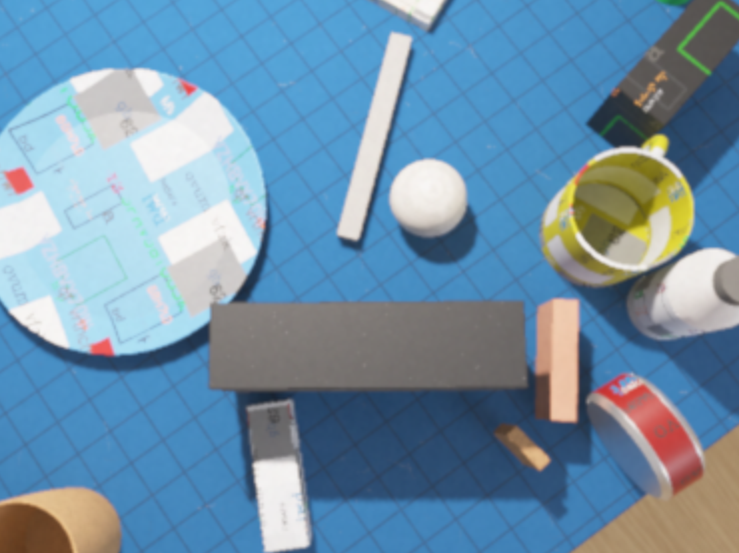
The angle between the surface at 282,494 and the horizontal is 0 deg.
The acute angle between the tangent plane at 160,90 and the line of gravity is 57 deg.
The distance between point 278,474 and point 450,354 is 0.154 m.
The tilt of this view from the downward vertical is 9 deg.
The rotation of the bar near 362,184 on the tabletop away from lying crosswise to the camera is 76 deg.
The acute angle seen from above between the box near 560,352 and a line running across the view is 87 deg.
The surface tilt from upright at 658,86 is 90 deg.
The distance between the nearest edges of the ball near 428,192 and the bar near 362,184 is 0.018 m.
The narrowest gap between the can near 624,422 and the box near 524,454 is 0.049 m.
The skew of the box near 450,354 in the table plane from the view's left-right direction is 1 deg.
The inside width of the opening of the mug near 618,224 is 0.079 m.
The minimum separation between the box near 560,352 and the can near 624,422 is 0.011 m.
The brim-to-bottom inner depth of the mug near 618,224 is 0.076 m.
